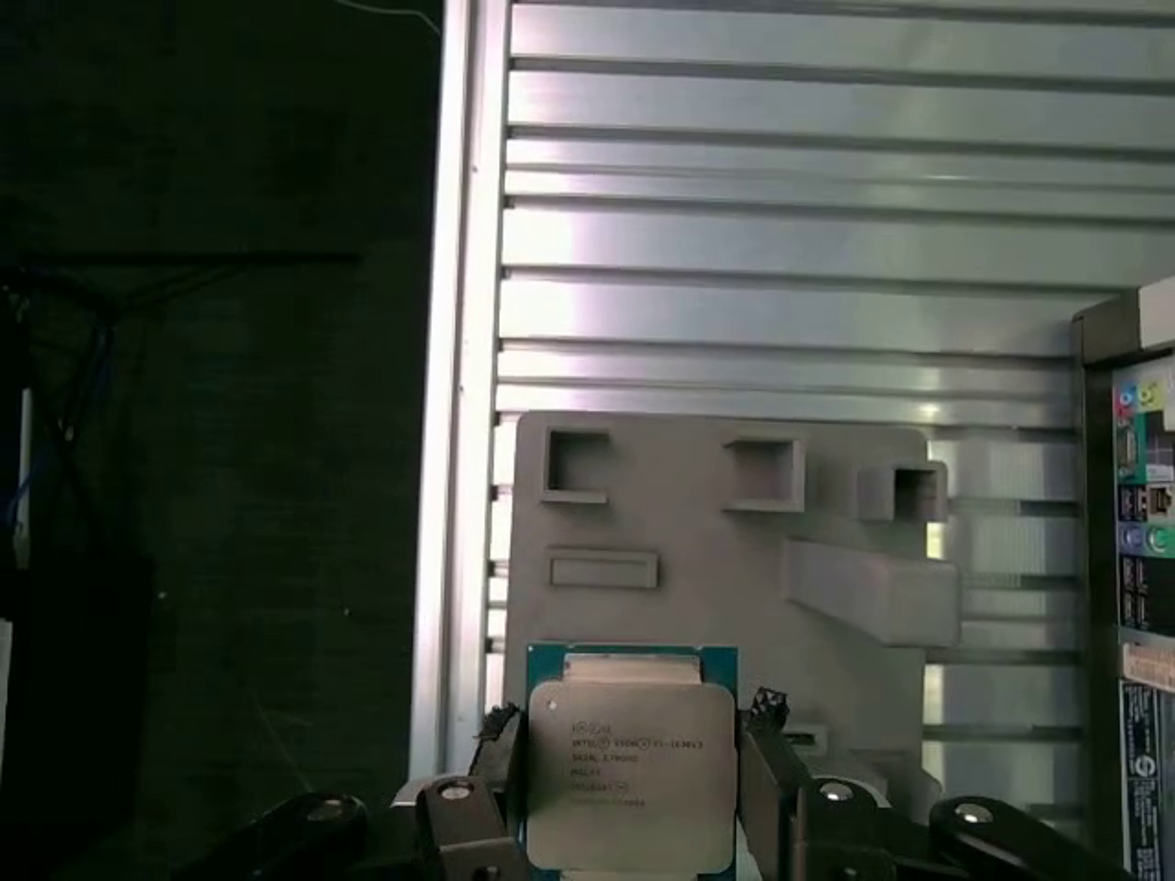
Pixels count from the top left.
Teleop here, how wide is the grey plastic block @ (x=895, y=490) so I can set the jaws, in centimeters? Digits only.
4.0
What's the camera depth reading for the grey plastic block @ (x=895, y=490), in centimeters? Digits only.
37.4
